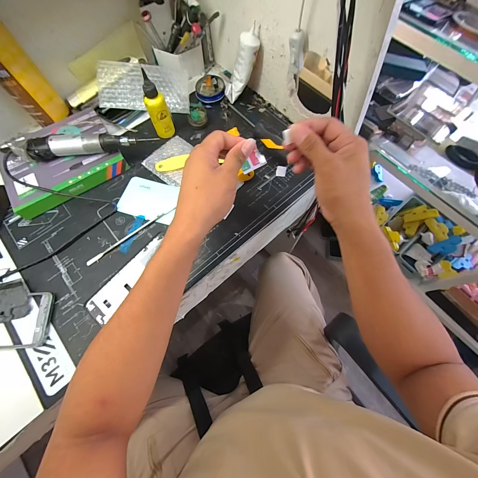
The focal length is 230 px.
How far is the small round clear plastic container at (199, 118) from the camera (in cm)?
46.1
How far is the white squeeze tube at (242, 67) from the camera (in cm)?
43.4
